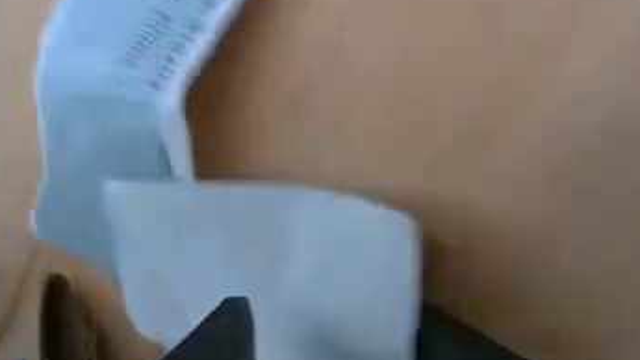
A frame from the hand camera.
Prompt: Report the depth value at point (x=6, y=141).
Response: 0.151m.

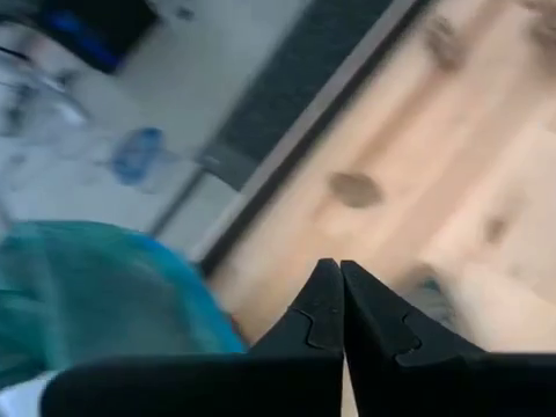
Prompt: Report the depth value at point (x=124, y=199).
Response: 1.792m.

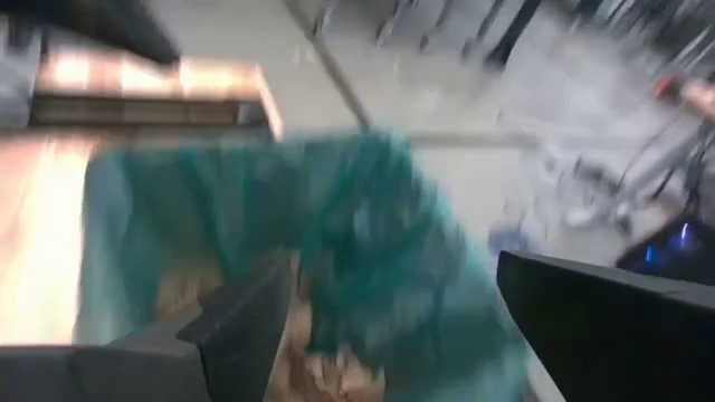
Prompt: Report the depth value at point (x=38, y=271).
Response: 0.348m.

